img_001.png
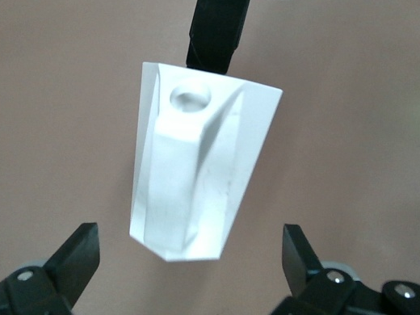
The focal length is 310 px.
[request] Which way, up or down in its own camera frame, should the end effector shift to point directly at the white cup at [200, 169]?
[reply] Seen from the hand camera, aiming at the white cup at [200, 169] calls for a shift up.
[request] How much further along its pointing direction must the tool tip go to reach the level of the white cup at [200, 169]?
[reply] Measured along the approach axis, the fingertips are short of the white cup at [200, 169] by 2.7 inches.
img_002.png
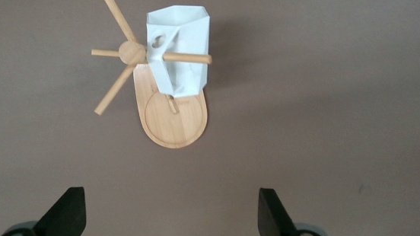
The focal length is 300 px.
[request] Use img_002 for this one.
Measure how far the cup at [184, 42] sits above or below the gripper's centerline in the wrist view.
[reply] Measured in the wrist cam image, the cup at [184, 42]'s vertical distance from the end effector's aim line is 4.2 inches up.
